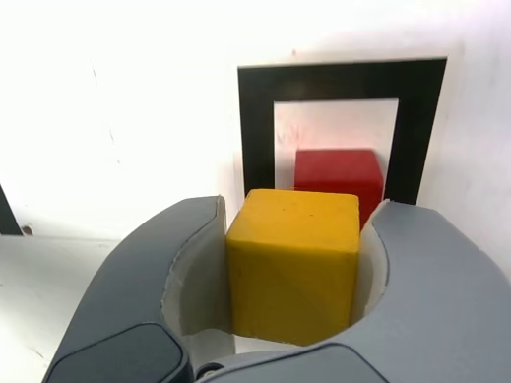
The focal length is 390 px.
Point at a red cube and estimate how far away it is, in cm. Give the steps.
Pixel: (351, 171)
Edge pixels: (295, 185), (382, 189)
Apparent size = sqrt((382 - 295)^2 + (189 - 185)^2) = 87 px
Actual size ≈ 3.9 cm
Distance = focal length * actual size / apparent size = 390 * 3.9 / 87 = 17.5 cm
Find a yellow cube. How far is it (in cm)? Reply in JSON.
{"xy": [302, 284], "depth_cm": 11.6}
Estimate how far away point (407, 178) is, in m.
0.208
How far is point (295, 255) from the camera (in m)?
0.112
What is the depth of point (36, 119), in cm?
23.0
